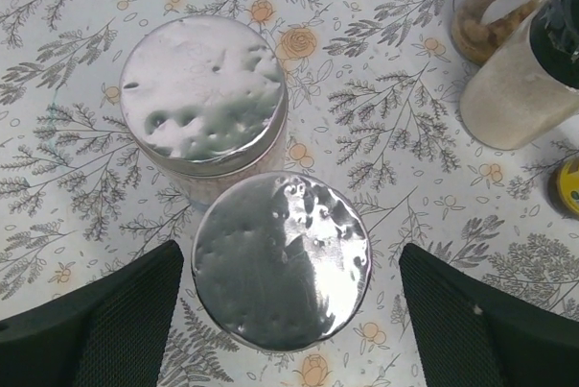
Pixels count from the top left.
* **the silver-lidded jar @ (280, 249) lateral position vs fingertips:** left 0.3 cm
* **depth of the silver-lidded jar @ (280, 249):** 12.6 cm
